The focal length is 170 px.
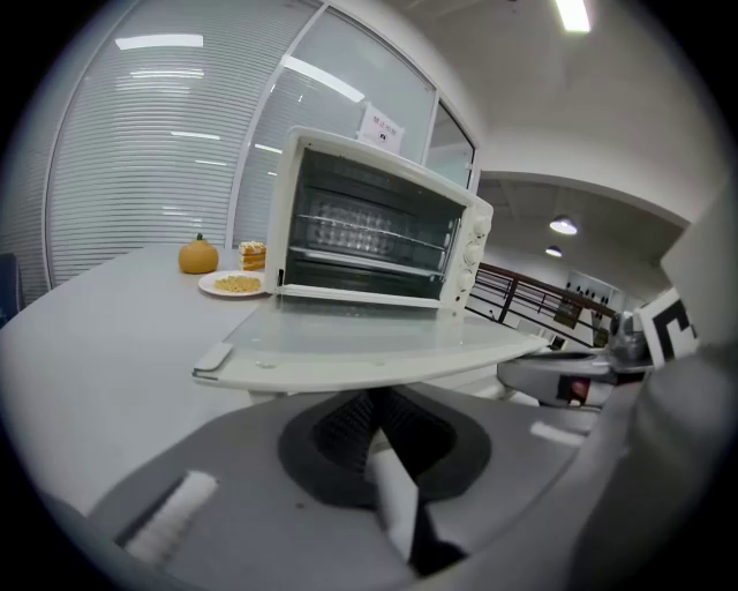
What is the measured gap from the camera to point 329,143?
0.20 m

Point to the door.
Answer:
(370, 345)

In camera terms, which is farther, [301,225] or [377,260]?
[377,260]

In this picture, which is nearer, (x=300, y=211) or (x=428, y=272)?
(x=300, y=211)

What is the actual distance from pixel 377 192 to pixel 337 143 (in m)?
0.10

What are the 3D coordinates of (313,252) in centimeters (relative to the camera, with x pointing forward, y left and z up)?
(26.5, 9.1, 6.4)

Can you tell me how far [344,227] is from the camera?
280 millimetres

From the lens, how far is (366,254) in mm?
306

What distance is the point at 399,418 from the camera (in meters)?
0.08

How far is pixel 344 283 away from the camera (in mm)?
306

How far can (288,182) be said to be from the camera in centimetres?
20.0

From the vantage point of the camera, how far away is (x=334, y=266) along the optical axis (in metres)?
0.29

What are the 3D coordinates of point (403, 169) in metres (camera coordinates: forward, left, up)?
(0.237, -0.052, 0.194)

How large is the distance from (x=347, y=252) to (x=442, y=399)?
0.866 ft

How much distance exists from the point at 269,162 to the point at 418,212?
2.445ft

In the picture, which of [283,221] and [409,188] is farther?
[409,188]

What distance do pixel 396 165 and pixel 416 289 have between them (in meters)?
0.24

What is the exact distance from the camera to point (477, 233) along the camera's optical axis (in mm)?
318
